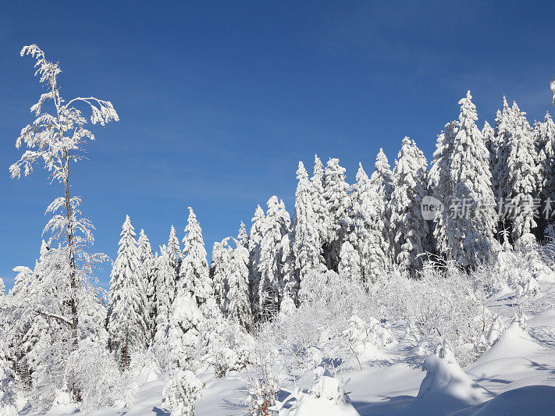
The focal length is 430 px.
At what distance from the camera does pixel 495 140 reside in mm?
35820

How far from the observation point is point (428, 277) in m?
14.6

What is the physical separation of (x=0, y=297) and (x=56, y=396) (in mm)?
3723

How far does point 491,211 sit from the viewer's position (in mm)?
28049

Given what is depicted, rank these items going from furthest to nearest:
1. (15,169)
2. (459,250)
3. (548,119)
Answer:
(548,119)
(459,250)
(15,169)

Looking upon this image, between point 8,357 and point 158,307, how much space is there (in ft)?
86.9

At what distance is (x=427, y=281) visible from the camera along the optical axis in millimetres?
13446

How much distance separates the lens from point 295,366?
11.9m

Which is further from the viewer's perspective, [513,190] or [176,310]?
[513,190]

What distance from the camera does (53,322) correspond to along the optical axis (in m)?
12.9

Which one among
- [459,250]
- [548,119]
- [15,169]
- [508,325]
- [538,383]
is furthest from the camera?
[548,119]

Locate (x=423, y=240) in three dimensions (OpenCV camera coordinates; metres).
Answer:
(10.99, 2.47, 32.55)

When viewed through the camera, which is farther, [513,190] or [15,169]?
[513,190]

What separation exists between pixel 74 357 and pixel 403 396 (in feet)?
31.5

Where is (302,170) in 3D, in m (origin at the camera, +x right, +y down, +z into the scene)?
(1.90, -2.84, 32.86)

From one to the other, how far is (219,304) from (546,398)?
124ft

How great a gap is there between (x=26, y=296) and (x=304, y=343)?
8.28 metres

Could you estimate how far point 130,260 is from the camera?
3612 cm

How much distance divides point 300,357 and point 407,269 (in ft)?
63.8

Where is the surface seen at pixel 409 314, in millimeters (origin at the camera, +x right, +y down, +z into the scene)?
(3662, 2968, 12003)

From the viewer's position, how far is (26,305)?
39.8 feet

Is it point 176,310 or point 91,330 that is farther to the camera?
point 91,330

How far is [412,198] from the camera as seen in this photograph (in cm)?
3193
